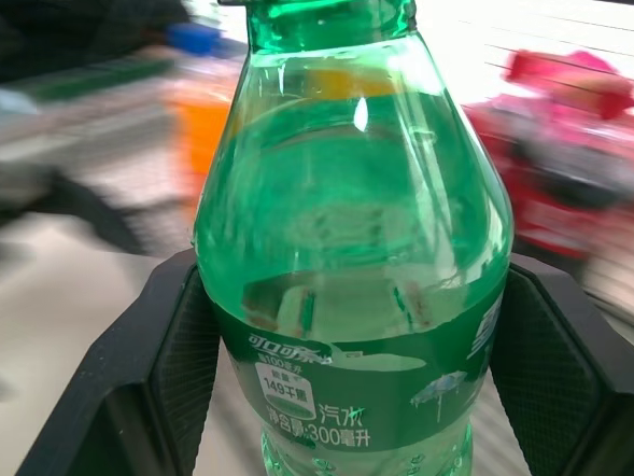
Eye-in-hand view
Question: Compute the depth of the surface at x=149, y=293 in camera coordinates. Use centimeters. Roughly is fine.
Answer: 7 centimeters

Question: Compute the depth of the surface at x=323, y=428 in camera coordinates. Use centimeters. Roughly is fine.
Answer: 7 centimeters

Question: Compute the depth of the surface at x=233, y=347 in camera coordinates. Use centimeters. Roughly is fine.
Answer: 7 centimeters

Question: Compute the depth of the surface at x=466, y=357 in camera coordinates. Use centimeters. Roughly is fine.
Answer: 7 centimeters

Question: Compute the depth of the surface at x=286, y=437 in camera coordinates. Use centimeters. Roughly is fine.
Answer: 8 centimeters

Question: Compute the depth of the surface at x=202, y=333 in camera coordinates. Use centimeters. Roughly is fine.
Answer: 7 centimeters

